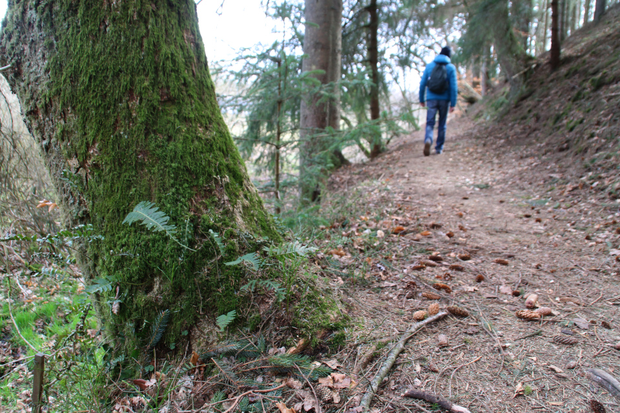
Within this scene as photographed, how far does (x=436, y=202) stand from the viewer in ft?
16.1

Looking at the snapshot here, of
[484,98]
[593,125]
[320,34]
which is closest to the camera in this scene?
[593,125]

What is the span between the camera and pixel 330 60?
6.39 m

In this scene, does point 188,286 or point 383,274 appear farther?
point 383,274

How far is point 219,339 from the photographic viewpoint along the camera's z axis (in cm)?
174

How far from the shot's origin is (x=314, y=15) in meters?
6.37

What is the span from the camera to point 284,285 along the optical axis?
188 cm

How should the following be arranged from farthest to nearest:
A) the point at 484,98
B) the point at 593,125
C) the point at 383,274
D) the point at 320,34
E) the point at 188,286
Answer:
the point at 484,98
the point at 320,34
the point at 593,125
the point at 383,274
the point at 188,286

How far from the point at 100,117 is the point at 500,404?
8.03 ft

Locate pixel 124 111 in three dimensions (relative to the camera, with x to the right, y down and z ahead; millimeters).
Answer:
(-1046, -536, 1852)

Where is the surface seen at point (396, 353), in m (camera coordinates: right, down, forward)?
(0.45, 0.77, 1.73)

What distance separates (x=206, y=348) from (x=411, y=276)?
1.72 metres

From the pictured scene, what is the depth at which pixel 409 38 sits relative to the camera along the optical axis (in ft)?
30.7

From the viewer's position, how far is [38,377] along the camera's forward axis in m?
1.46

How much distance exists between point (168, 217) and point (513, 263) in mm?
2860

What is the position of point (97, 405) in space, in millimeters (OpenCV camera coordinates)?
(-1009, 948, 1563)

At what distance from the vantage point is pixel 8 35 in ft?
6.26

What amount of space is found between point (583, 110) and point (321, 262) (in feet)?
20.1

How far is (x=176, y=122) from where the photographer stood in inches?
75.8

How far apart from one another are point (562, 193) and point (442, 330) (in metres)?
3.80

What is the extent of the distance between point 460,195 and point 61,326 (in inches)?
211

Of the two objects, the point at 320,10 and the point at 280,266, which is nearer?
the point at 280,266

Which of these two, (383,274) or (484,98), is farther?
(484,98)
